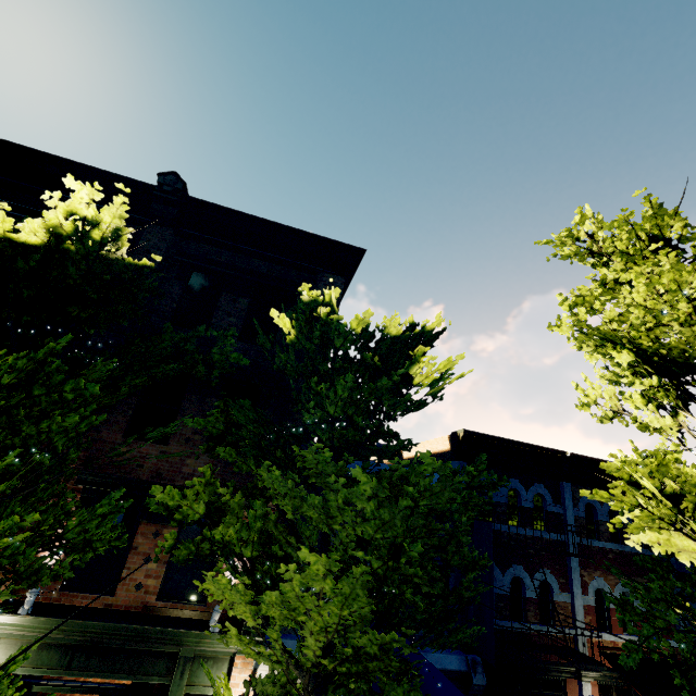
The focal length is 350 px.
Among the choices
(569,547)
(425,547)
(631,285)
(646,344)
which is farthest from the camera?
(569,547)

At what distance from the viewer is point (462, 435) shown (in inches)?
449

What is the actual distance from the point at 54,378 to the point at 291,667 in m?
4.76

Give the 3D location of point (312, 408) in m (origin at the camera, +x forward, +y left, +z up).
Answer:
(5.84, 0.59, -1.01)

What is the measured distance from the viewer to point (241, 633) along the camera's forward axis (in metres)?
7.09

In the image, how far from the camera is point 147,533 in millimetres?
7555

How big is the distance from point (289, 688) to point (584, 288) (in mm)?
12020

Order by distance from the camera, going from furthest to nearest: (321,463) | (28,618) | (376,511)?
(28,618)
(321,463)
(376,511)

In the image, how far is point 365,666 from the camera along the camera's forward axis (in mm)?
4148

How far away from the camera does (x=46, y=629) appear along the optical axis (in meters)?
6.54

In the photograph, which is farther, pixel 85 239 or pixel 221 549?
pixel 85 239

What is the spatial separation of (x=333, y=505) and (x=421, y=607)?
1569 mm

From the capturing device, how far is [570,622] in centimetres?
1046

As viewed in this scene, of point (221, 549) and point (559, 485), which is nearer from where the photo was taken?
point (221, 549)

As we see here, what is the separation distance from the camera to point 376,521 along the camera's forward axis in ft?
13.8

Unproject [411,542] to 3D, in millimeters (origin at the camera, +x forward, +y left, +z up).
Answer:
(4766, -871, -2658)

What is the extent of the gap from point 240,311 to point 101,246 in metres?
4.62

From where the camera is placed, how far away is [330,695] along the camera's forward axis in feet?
17.4

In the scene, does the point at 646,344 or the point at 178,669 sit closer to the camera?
the point at 178,669

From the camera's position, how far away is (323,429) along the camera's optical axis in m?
5.36

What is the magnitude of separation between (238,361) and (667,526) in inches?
409

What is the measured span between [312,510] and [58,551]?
4679 mm

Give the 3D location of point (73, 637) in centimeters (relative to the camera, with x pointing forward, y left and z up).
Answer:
(664, 524, -553)
